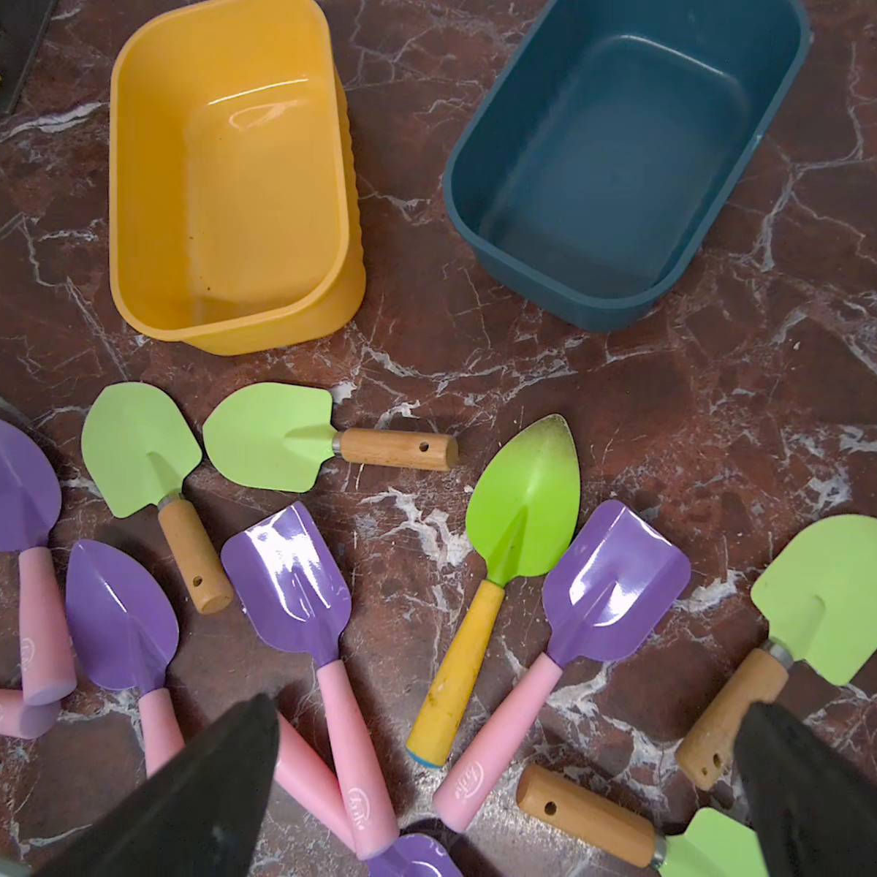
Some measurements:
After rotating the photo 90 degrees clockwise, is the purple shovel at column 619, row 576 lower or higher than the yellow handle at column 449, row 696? lower
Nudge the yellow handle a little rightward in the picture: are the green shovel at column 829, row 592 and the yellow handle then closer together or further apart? closer together
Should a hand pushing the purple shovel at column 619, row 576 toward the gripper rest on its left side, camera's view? no
